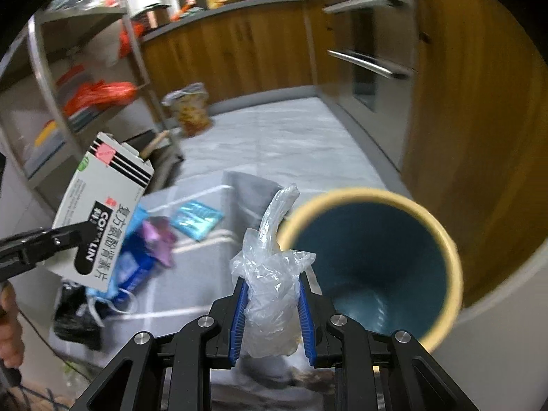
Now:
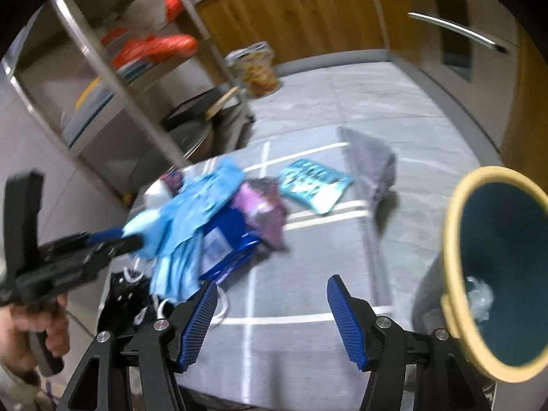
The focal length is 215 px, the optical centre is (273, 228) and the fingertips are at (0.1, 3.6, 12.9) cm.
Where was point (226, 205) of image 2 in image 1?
[133, 236]
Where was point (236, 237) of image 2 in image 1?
[140, 258]
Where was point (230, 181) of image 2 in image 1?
[137, 219]
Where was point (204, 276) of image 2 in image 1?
[121, 285]
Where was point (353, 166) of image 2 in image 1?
[227, 204]
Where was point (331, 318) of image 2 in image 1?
[195, 311]
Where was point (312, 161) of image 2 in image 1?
[197, 202]
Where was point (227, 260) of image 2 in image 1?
[136, 274]
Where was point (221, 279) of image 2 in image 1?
[133, 288]
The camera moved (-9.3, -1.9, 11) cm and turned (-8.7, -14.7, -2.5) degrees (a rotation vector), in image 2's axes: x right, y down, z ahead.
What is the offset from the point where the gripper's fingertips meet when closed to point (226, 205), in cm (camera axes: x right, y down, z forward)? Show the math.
Same point in image 1: (133, 236)
Lens distortion: too large to triangulate
Depth ~ 25.5 cm
Right of the camera = (x - centre x) * depth / focal length = (226 - 273) * 25.5 / 215 = -5.6 cm
Down from the camera = (y - centre y) * depth / focal length = (205 - 228) * 25.5 / 215 = -2.7 cm
Offset = (right, down, depth) - fingertips = (-5.6, -2.7, 25.5) - (0.1, 3.6, 12.9) = (-5.7, -6.3, 12.6) cm
Would the fingertips close on that exact spot? no
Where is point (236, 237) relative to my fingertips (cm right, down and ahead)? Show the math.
Same point in image 1: (140, 258)
Lens distortion: too large to triangulate
Depth ~ 24.3 cm
Right of the camera = (x - centre x) * depth / focal length = (236 - 273) * 24.3 / 215 = -4.2 cm
Down from the camera = (y - centre y) * depth / focal length = (237 - 228) * 24.3 / 215 = 1.0 cm
Offset = (right, down, depth) - fingertips = (-4.2, 1.0, 24.3) - (0.1, 3.6, 12.9) = (-4.3, -2.6, 11.4) cm
Would the fingertips close on that exact spot? no
